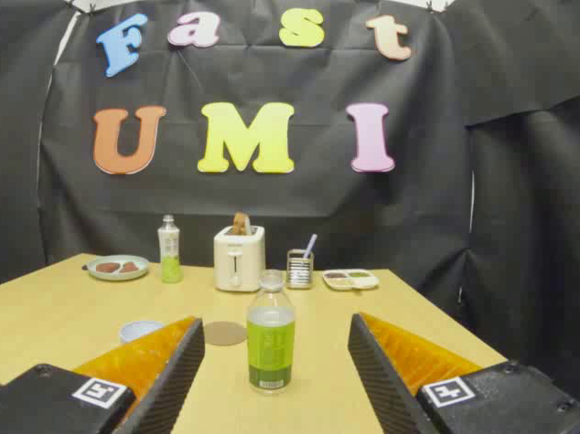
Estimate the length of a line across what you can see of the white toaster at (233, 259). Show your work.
Actual span ~ 13.4 cm
Edges: (214, 259), (264, 259)
Span in pixels = 264 - 214 = 50 px
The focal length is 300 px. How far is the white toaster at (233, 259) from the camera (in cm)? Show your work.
Distance = focal length * actual span / span in pixels = 300 * 13.4 / 50 = 80.4 cm
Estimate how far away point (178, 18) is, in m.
1.068
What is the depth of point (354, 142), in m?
1.057
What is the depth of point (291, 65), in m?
1.080
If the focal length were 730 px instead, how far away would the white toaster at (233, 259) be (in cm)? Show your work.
Distance = focal length * actual span / span in pixels = 730 * 13.4 / 50 = 195.6 cm
